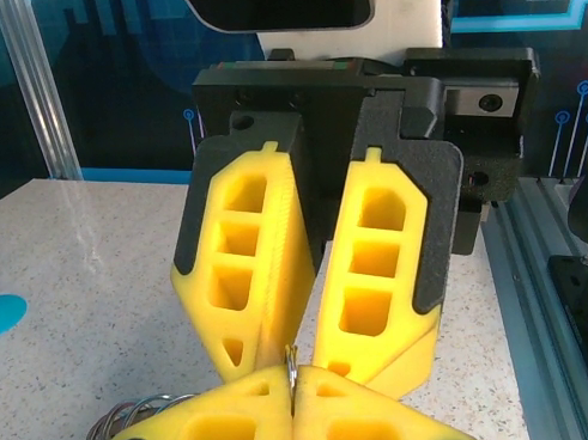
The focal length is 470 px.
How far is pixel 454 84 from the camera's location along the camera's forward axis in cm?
12.4

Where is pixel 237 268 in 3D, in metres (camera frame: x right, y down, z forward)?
(-0.013, 0.011, 0.109)

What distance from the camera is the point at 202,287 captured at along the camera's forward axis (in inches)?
4.29

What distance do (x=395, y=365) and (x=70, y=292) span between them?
1.556 ft

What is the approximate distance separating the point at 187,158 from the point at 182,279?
0.693 meters

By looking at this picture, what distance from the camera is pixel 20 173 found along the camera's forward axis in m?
0.751

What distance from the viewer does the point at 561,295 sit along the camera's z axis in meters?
0.436

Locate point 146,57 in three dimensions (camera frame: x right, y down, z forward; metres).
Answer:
(-0.225, -0.247, 0.706)

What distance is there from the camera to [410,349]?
3.79 inches

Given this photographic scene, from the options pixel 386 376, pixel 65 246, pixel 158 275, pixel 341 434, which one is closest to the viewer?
pixel 341 434

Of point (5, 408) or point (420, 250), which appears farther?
point (5, 408)

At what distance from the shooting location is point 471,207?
14.7 cm

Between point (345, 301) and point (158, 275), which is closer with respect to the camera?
point (345, 301)

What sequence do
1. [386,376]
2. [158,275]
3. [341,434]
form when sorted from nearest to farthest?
[341,434] < [386,376] < [158,275]

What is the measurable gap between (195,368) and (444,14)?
1.064 ft

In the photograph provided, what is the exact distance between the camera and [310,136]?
13.5 cm

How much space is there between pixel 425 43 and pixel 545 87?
57.2cm

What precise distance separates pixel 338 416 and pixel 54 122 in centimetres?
83.3

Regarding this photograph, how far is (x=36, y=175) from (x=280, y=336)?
0.808m

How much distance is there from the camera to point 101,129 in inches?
31.06

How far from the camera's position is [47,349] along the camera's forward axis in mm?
416

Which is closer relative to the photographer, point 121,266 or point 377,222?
point 377,222

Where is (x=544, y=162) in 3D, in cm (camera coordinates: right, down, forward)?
(34.9, -8.1, 65.1)
